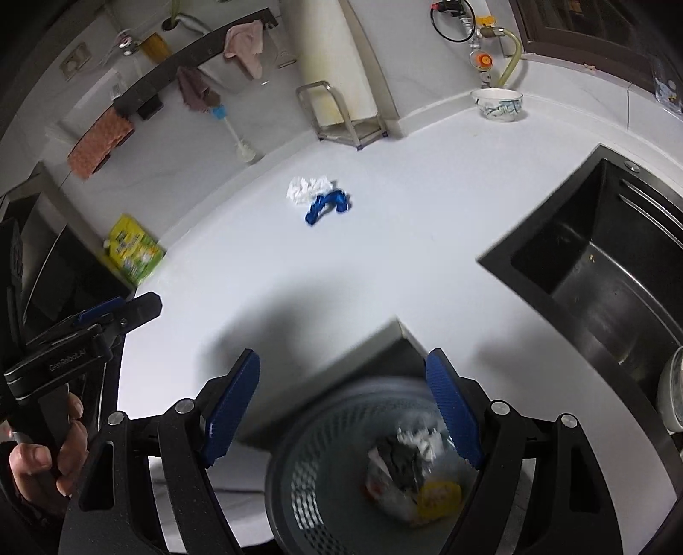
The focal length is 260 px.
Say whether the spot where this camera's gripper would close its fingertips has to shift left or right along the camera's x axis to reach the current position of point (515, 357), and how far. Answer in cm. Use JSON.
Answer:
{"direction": "right", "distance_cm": 13.0}

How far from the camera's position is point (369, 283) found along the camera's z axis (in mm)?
264

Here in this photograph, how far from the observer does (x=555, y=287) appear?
0.583 ft

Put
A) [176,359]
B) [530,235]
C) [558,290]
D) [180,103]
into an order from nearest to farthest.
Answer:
[558,290]
[530,235]
[176,359]
[180,103]

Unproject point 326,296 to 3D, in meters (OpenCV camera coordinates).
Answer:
(-0.018, 0.006, 0.276)

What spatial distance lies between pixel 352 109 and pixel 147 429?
20.83 inches

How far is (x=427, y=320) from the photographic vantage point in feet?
0.705

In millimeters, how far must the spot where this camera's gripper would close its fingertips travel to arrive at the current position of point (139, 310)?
138

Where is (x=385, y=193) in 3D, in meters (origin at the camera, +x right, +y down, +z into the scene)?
(0.061, -0.140, 0.353)

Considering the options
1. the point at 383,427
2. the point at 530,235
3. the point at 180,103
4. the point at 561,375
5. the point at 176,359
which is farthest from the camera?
the point at 180,103

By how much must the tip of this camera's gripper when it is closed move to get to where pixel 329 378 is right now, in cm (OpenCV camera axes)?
(-1.4, 4.8, 11.4)

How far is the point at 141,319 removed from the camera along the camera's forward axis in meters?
0.137

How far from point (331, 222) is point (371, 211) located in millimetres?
58

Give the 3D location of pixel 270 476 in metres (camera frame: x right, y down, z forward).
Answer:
(-0.084, 0.213, 0.239)

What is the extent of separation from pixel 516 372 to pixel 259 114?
71.6cm

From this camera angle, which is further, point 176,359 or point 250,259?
point 250,259

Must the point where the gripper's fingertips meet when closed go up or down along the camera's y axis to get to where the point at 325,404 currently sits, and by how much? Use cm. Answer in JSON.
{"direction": "down", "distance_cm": 8.8}

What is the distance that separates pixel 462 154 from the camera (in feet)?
1.150

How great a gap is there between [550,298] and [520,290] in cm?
3.0

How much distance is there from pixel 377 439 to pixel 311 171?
539 mm

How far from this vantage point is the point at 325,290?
0.922 ft

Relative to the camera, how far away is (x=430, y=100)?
1.432ft

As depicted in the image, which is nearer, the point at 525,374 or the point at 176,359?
the point at 525,374

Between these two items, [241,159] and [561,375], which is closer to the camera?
[561,375]

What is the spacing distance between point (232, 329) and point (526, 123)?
649 millimetres

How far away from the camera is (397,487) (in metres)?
0.345

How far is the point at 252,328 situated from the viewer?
290 mm
